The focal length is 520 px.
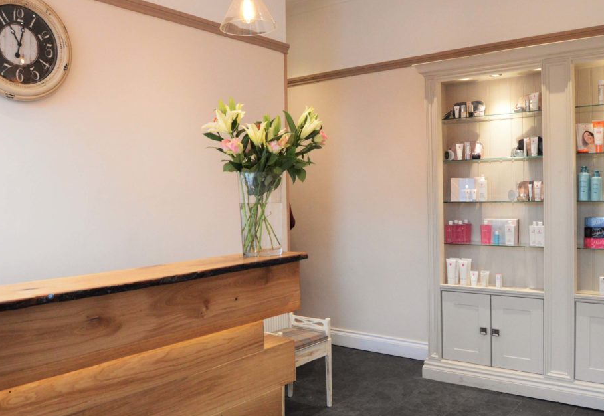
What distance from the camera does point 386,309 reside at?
489 cm

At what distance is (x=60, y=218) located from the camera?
9.43ft

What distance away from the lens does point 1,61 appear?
2.59 m

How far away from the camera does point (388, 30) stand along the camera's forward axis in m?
4.80

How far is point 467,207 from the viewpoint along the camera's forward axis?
4248 millimetres

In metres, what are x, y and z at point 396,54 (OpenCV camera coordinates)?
(0.87, -1.41, 4.76)

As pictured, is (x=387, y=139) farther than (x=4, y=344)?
Yes

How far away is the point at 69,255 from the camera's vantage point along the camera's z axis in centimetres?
292

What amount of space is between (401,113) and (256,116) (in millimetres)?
1412

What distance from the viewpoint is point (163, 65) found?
3.43 meters

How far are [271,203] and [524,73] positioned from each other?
2.69 metres

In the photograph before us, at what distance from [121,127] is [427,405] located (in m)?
2.75

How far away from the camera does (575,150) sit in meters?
3.64

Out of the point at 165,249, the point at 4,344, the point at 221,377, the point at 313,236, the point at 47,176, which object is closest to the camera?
the point at 4,344

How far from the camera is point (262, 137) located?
2167mm

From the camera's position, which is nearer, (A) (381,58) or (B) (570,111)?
(B) (570,111)

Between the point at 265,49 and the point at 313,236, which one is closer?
the point at 265,49

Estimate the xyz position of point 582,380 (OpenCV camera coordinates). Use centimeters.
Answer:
(193, 119, 355)

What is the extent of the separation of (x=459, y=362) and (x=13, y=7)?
12.3ft

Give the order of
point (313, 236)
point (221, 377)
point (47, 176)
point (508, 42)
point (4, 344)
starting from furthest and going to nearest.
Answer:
point (313, 236)
point (508, 42)
point (47, 176)
point (221, 377)
point (4, 344)

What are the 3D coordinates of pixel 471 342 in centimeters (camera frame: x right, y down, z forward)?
(131, 104, 401)

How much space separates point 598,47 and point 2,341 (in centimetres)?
374

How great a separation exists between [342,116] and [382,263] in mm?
1490
